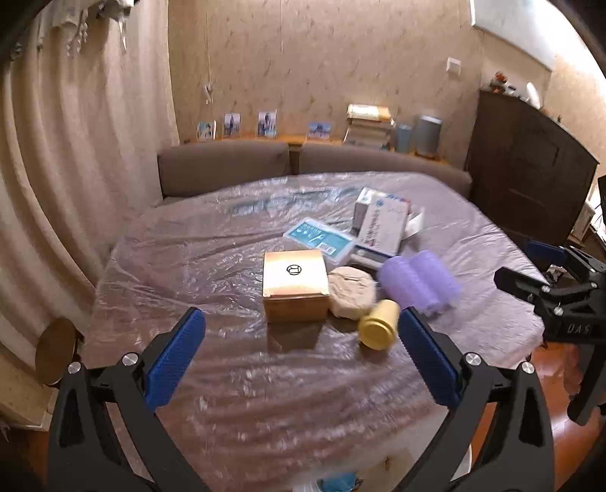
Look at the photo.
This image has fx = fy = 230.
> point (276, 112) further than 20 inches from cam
yep
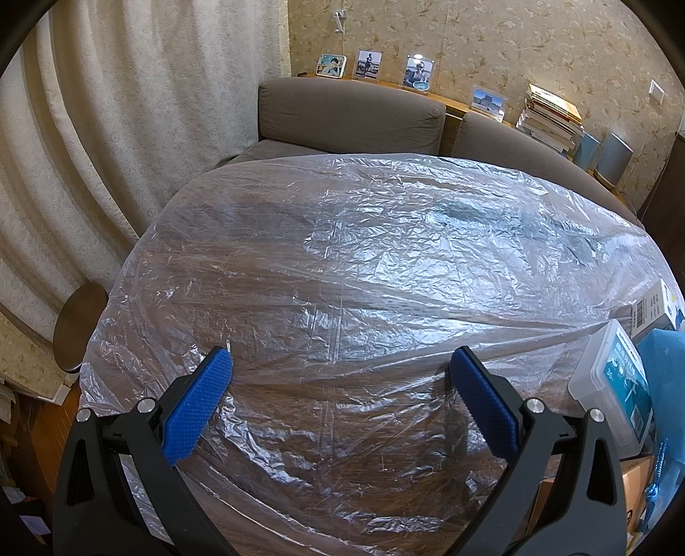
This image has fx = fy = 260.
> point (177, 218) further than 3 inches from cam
yep
